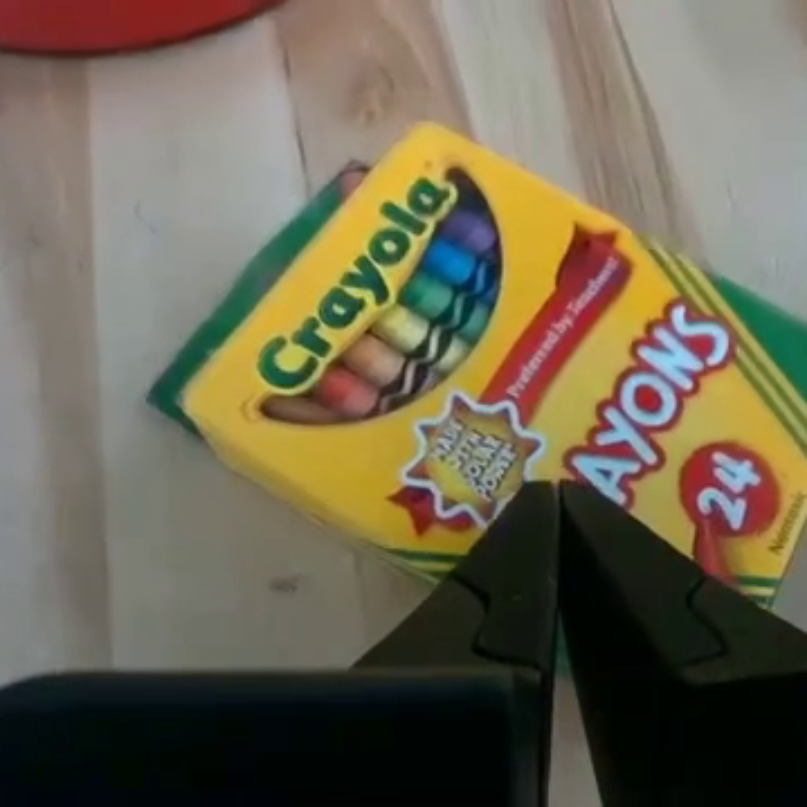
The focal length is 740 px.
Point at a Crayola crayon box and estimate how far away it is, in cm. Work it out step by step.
Position in the image: (464, 345)
Edge pixels: (421, 570), (611, 218)
Size in the image = √((611 - 421)² + (570 - 218)²) = 400 px
Actual size ≈ 7.1 cm
Depth = focal length × actual size / size in the image = 740 × 7.1 / 400 = 13.1 cm
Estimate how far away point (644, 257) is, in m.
0.132
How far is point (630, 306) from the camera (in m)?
0.128
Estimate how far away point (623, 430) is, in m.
0.121
